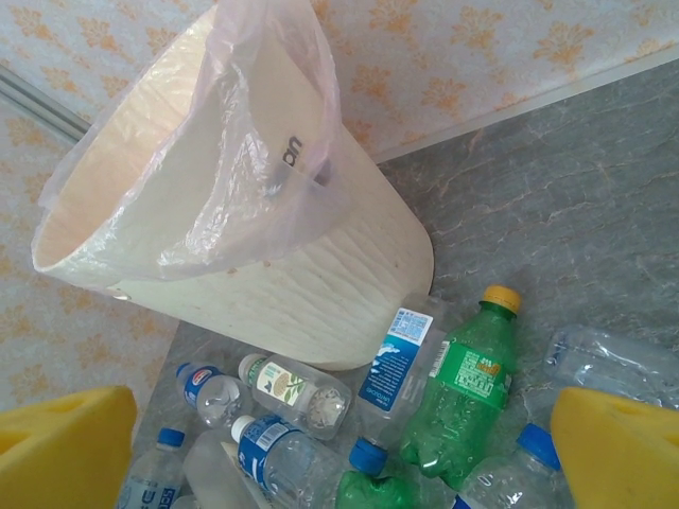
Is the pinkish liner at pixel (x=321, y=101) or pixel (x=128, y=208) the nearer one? pixel (x=128, y=208)
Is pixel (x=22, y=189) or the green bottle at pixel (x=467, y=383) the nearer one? the green bottle at pixel (x=467, y=383)
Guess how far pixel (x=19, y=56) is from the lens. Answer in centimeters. ~62.0 cm
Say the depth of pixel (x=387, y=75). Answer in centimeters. ~52.8 cm
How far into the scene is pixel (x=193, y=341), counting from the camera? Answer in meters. ~0.688 m
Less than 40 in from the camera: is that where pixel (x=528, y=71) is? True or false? true
